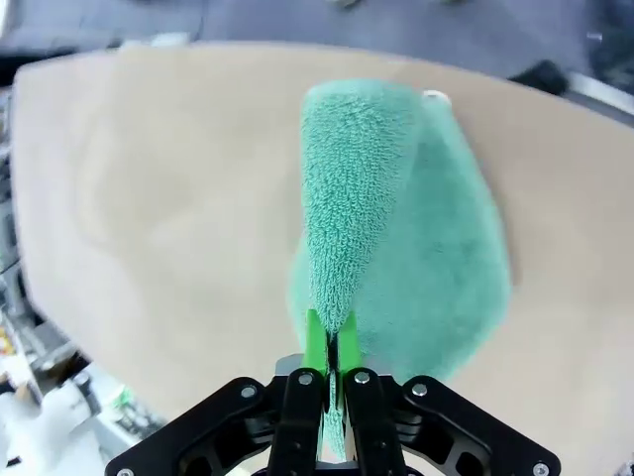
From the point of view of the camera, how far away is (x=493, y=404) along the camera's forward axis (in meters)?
0.298

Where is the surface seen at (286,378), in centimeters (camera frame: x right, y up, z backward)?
(-1.0, -4.3, -11.1)

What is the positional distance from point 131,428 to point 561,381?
42.61 inches

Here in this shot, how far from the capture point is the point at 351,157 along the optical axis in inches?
5.19

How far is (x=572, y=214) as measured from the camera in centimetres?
23.3

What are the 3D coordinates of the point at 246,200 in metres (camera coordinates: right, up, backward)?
(-0.072, 0.045, -0.353)

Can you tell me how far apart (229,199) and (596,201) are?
342mm

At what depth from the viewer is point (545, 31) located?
32.38 inches

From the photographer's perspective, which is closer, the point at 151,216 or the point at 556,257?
the point at 556,257

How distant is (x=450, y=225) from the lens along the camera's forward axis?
253 mm

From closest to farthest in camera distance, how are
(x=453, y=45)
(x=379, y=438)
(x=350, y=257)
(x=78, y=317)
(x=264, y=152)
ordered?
(x=379, y=438)
(x=350, y=257)
(x=264, y=152)
(x=78, y=317)
(x=453, y=45)

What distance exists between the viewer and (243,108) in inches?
12.91

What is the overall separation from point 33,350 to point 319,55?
2.354 meters

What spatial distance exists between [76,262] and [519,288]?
2.185 ft

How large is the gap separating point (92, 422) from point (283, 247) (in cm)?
116.7

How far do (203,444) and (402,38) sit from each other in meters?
1.237

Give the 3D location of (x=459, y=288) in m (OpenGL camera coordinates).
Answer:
(0.112, -0.034, -0.269)

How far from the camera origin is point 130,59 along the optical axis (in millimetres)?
373

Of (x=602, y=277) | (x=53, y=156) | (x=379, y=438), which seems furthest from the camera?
(x=53, y=156)

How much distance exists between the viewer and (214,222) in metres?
0.378

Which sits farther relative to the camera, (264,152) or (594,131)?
(264,152)

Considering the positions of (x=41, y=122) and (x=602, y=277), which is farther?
(x=41, y=122)

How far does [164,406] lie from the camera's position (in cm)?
54.6
